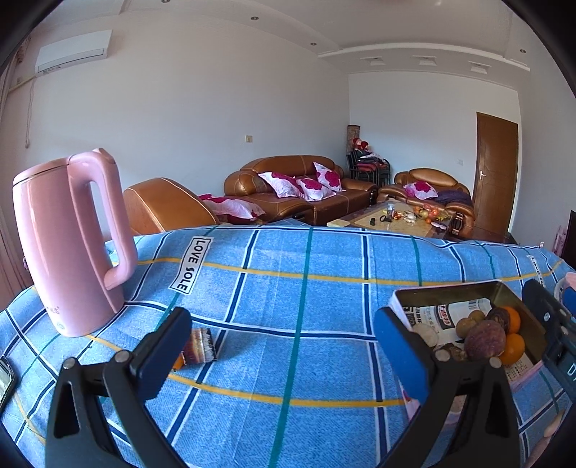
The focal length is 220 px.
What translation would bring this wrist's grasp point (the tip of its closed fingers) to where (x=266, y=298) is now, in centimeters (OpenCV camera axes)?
(-1.7, 2.8, 12.6)

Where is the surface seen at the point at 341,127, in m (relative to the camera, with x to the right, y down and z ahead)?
(1.171, -2.319, 3.745)

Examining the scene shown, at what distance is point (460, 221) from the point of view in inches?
88.90

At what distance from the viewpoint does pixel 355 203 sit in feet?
8.984

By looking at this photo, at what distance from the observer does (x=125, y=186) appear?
164.0 centimetres

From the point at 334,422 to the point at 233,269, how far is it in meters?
0.218

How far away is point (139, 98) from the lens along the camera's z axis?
141.7 centimetres

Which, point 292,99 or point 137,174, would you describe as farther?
point 292,99

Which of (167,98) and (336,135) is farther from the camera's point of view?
(336,135)

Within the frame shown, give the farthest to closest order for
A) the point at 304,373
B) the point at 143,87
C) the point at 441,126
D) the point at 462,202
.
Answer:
the point at 441,126, the point at 462,202, the point at 143,87, the point at 304,373

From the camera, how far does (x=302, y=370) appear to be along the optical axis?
17.6 cm

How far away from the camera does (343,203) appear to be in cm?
248.5

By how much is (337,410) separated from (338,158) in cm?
430.0

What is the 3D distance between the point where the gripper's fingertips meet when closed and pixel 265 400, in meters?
0.092

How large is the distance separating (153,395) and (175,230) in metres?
0.330

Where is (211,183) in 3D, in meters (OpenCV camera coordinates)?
(-0.787, -0.703, 2.323)

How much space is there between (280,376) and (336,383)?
0.162 ft

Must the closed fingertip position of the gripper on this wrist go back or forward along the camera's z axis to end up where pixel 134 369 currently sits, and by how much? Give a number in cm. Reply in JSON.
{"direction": "back", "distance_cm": 7.4}

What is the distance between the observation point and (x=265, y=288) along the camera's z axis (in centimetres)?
26.7

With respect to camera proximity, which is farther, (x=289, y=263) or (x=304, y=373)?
(x=289, y=263)

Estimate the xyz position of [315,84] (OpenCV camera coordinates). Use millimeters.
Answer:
(585, -2760, 2971)

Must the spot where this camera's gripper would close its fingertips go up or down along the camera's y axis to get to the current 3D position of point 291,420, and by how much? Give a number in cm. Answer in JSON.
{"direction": "down", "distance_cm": 9.8}

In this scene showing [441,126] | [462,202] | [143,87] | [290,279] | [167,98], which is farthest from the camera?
[441,126]

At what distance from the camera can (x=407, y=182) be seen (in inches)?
124.57

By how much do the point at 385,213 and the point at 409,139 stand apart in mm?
2730

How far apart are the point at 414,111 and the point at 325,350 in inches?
178.16

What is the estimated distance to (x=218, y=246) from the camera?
1.011 feet
